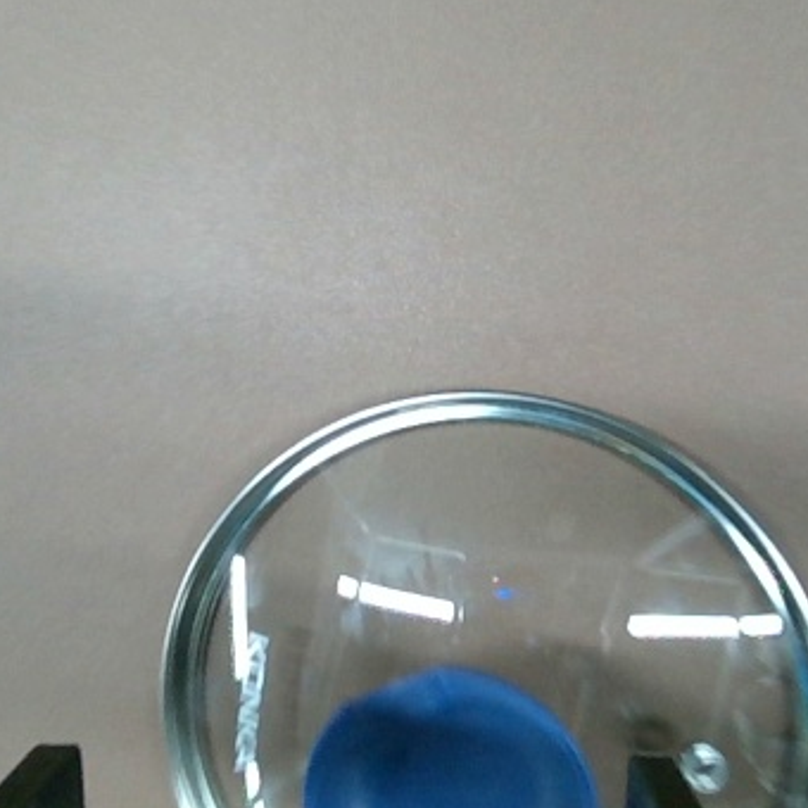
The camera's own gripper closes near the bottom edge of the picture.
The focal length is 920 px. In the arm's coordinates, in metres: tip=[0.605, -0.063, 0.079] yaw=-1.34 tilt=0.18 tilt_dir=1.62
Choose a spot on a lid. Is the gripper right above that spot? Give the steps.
Lid: pixel (471, 600)
Spot straight below the gripper: (392, 740)
Gap right in the picture ~ 0.012 m
Gap up in the picture ~ 0.020 m
Picture right, in the arm's axes = (cos(yaw), sin(yaw)) = (cos(-1.34), sin(-1.34)) = (0.229, -0.973)
Picture up, in the arm's axes = (-sin(yaw), cos(yaw)) = (0.973, 0.229)
Move = gap right * picture right + gap up * picture up = 0.012 * (0.229, -0.973) + 0.020 * (0.973, 0.229) = (0.022, -0.007) m
Target = tip + move = (0.605, -0.063) + (0.022, -0.007) = (0.627, -0.070) m
Length of the move = sqrt(0.022**2 + (-0.007)**2) = 0.023 m
Lined up (within 0.02 m)? 0.023 >= 0.02, so no
